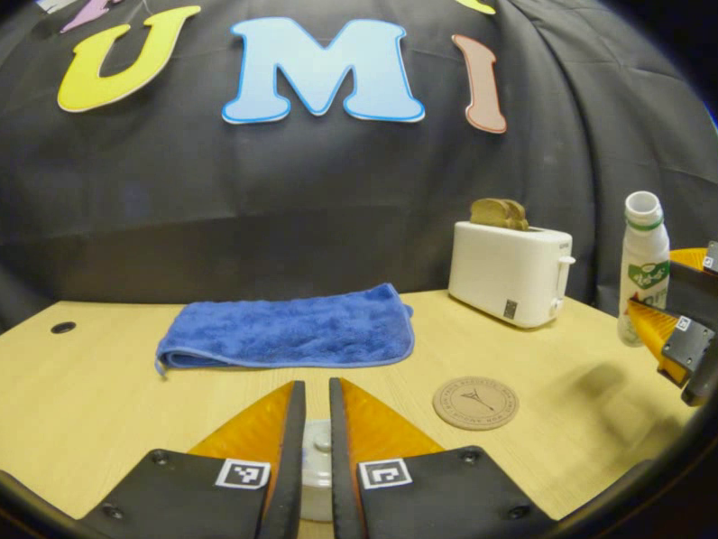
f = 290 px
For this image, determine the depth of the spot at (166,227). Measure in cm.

44.5

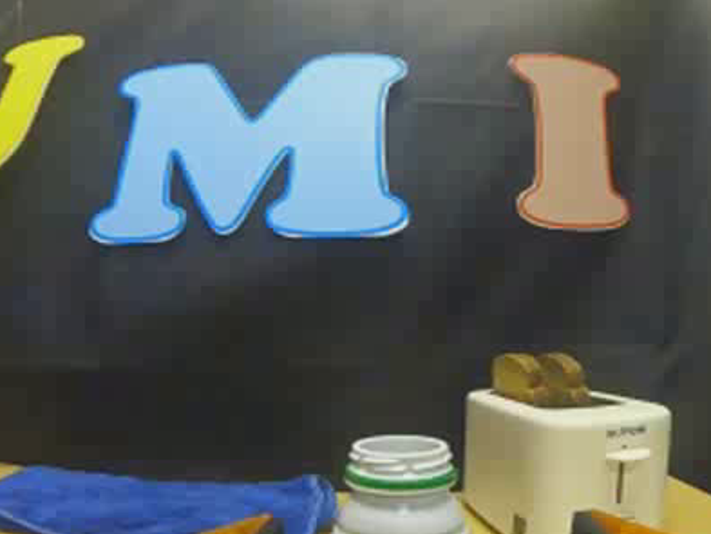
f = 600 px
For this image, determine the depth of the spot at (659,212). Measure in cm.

64.4

